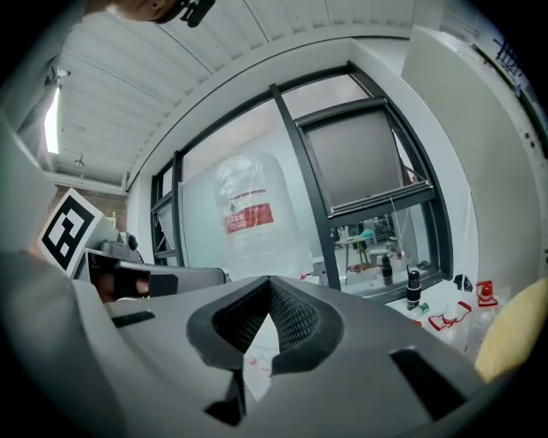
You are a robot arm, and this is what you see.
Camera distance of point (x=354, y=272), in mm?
about 927 mm
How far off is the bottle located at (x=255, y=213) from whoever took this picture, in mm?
about 349 mm
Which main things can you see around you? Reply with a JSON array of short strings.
["gripper jaws", "large translucent plastic container with a red label", "dark-framed windows", "white panel with a square marker", "small dark bottle", "red and clear plastic items", "ceiling light", "white ceiling"]
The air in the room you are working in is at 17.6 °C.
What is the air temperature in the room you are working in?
The air in the room is at 17.6 °C.
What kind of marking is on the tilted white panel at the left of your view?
A black-and-white square fiducial marker
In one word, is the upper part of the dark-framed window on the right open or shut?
Open
